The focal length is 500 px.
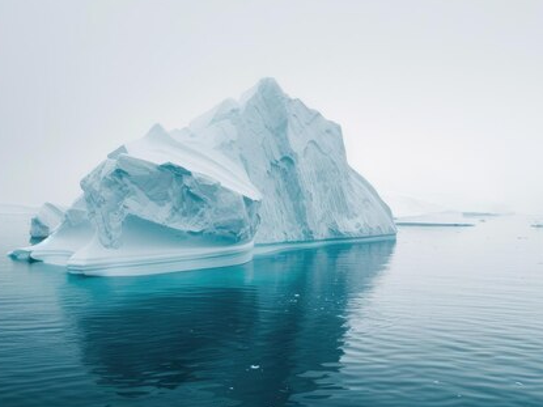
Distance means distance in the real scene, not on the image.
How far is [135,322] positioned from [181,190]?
1420cm

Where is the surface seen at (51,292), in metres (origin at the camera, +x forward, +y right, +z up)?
(23.99, -10.91, -4.41)

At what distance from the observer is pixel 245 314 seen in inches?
789

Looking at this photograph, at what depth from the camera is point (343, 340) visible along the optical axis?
16.3 metres

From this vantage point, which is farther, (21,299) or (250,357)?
(21,299)

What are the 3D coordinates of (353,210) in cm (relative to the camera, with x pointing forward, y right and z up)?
(6240, 987, -83)

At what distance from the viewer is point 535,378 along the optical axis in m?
13.0

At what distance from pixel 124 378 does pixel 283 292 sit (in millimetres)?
14904

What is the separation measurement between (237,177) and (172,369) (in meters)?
26.5

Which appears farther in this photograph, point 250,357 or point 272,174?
point 272,174

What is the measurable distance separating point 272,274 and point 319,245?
88.7 ft

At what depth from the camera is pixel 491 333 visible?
1795 centimetres

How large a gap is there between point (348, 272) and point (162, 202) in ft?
44.4

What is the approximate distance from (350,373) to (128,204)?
20259 mm

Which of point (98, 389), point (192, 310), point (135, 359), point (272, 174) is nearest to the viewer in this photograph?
point (98, 389)

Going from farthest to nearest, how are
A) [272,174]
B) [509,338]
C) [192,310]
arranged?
[272,174] → [192,310] → [509,338]

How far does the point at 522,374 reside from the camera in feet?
43.3

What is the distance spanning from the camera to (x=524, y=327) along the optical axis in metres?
19.0

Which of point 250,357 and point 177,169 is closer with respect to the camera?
point 250,357

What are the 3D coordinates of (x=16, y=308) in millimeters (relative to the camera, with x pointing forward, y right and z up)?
(19835, -10549, -4322)

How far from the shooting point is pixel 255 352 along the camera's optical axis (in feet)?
47.9

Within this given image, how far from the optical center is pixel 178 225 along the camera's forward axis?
30.9 metres

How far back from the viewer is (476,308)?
22.8 metres
